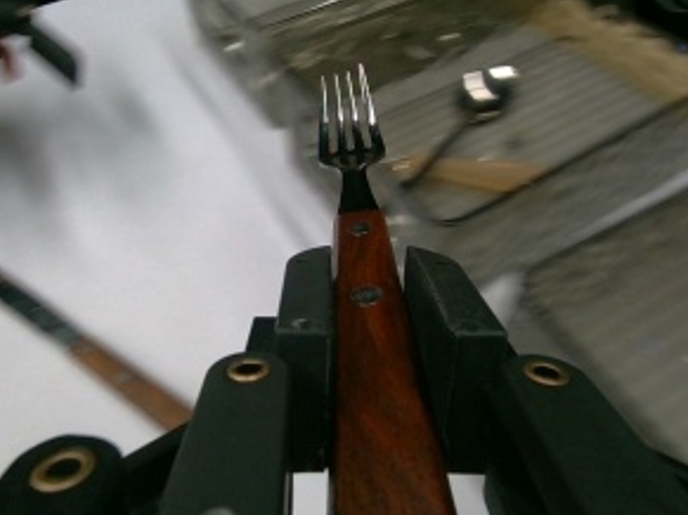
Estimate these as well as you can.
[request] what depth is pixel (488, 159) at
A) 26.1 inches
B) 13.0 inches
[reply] B
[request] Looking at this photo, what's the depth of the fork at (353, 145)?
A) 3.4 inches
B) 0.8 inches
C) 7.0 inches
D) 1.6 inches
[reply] C
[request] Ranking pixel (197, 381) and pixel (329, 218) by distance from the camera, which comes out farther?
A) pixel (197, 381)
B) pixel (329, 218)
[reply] B
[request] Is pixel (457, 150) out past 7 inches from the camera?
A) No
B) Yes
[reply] B
